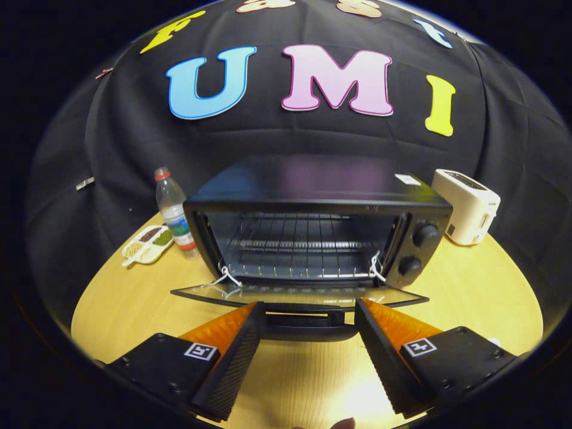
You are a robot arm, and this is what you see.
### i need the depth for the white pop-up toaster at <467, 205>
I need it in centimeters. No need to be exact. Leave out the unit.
31

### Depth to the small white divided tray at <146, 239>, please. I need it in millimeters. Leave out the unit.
439

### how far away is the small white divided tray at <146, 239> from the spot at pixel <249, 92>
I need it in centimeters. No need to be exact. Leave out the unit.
58

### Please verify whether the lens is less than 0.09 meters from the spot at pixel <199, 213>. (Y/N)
N

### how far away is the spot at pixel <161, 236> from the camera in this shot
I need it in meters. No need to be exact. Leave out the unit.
0.44

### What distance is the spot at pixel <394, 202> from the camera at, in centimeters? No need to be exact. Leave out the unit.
18

